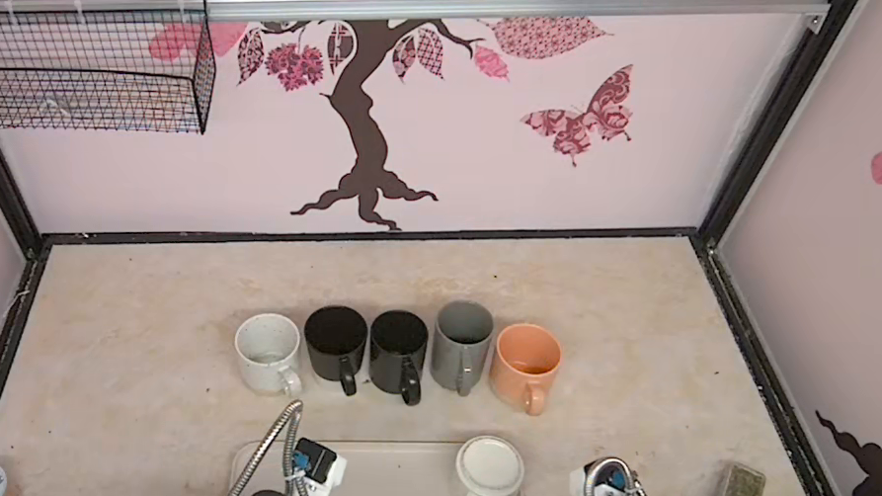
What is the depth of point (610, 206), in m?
1.260
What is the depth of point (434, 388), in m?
1.032
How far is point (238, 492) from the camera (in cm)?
52.9
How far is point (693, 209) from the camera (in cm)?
127.5
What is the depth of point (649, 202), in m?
1.261
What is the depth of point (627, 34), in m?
1.025
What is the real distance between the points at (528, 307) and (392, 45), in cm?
45.6
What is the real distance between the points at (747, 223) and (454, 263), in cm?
50.1
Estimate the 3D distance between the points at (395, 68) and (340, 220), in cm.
29.2
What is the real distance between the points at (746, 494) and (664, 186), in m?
0.560
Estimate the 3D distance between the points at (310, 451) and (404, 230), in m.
0.699
